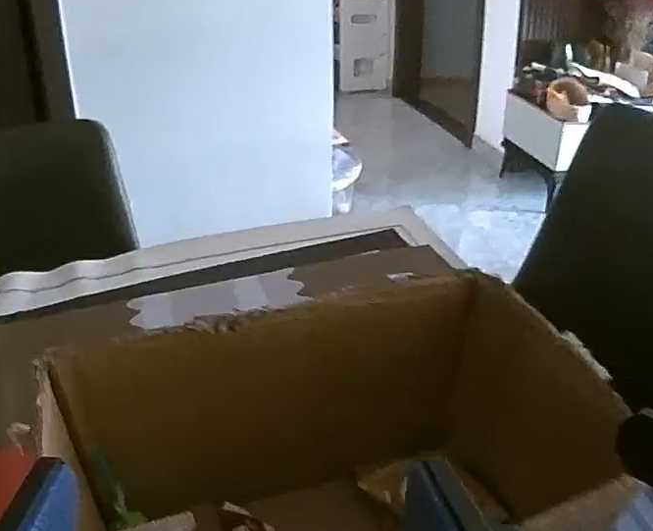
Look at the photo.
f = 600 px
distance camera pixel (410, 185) approximately 249 centimetres
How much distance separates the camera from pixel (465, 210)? approximately 233 centimetres
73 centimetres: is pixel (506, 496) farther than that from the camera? nope
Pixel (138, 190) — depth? approximately 135 centimetres
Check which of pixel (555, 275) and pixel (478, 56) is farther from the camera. pixel (478, 56)
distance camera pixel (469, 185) approximately 254 centimetres
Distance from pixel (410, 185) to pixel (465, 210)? approximately 28 centimetres
